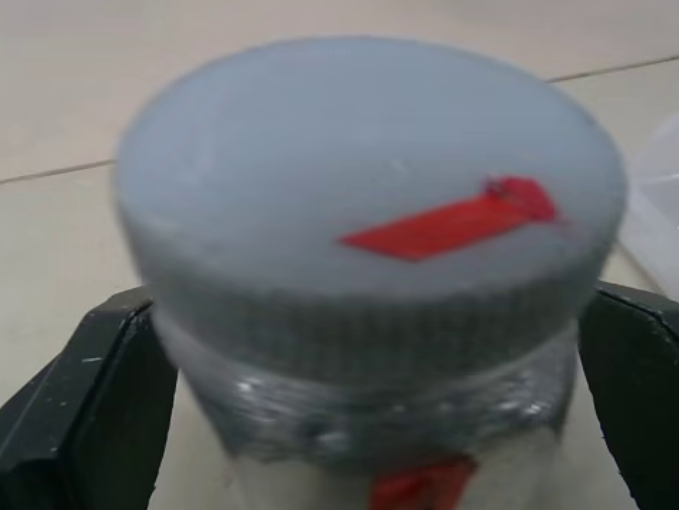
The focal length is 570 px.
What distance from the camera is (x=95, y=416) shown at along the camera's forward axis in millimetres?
62

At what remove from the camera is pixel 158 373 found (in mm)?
78

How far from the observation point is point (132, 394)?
7.0 centimetres

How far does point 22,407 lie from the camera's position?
0.204 ft

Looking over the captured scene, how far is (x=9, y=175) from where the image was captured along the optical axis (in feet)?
0.799

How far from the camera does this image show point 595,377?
3.49 inches

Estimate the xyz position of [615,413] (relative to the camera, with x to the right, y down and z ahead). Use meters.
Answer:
(0.041, 0.023, 0.083)

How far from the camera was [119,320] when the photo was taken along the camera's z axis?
73 millimetres

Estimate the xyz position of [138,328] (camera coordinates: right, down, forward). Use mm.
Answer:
(-26, 10, 73)

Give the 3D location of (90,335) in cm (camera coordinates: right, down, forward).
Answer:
(-3.2, 1.0, 7.1)

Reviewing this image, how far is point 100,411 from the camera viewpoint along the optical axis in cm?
6.3

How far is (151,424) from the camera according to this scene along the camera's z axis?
75mm
